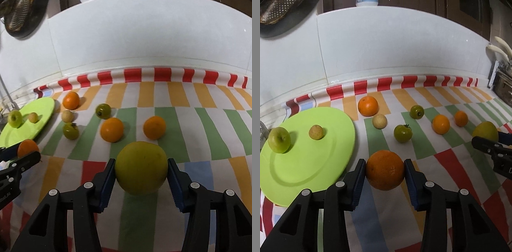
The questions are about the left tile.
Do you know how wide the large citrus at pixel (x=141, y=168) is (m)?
I'd put it at 0.043 meters.
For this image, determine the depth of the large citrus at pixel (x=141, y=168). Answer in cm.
About 9.0 centimeters.
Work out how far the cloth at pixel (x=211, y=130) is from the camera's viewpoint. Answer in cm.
Close to 18.5 centimeters.
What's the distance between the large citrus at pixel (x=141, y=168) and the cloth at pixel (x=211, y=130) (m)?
That's roughly 0.151 meters.
